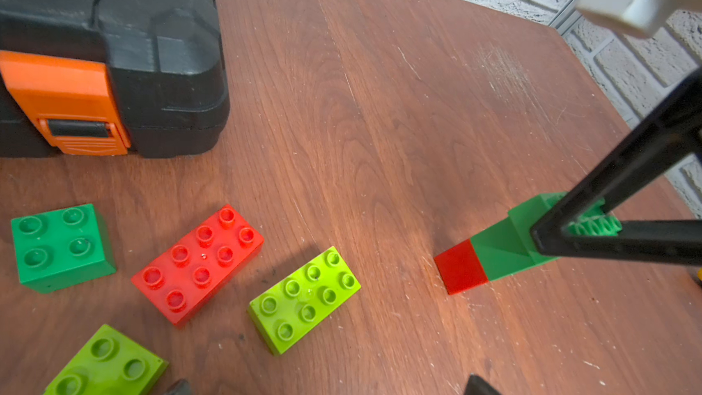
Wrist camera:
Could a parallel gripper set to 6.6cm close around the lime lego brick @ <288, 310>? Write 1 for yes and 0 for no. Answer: 1
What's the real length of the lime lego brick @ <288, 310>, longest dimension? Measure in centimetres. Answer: 6.4cm.
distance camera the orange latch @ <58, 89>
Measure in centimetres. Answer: 12.3cm.
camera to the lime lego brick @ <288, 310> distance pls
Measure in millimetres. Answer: 158mm.
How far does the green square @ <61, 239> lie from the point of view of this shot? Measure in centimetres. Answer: 13.6cm.
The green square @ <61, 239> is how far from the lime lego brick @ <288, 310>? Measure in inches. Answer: 4.6in.
